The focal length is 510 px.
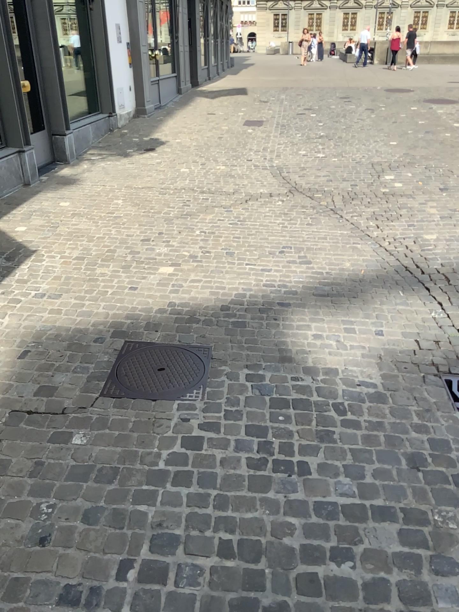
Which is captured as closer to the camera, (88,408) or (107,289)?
(88,408)

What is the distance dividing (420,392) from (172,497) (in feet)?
4.52

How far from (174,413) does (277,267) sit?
1.87 meters

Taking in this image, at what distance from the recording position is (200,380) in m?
2.61

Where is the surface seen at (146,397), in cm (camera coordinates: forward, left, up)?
(247, 40, -48)

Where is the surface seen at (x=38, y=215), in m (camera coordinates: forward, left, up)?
(4.93, 1.86, 0.82)

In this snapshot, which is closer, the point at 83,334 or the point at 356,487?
the point at 356,487

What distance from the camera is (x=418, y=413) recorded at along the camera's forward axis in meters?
2.40

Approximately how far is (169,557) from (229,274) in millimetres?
2364

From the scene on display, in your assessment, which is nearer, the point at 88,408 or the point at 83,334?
the point at 88,408

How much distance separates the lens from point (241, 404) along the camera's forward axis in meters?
2.44

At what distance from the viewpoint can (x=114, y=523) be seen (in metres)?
1.80

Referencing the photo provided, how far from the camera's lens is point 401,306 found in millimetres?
3420

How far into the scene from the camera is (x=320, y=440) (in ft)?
7.29

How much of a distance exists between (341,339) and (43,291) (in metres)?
2.01

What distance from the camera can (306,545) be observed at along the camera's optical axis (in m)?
1.74

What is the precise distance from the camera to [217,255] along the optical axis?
412 centimetres

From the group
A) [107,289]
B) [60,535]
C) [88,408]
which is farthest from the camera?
[107,289]

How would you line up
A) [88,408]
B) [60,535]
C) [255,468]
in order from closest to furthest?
[60,535]
[255,468]
[88,408]

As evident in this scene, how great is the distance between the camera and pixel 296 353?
2854mm

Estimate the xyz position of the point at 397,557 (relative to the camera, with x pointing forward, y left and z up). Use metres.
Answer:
(1.71, -0.57, -0.87)

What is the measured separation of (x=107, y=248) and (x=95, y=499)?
2621 millimetres

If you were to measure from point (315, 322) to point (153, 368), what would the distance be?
1.09 meters
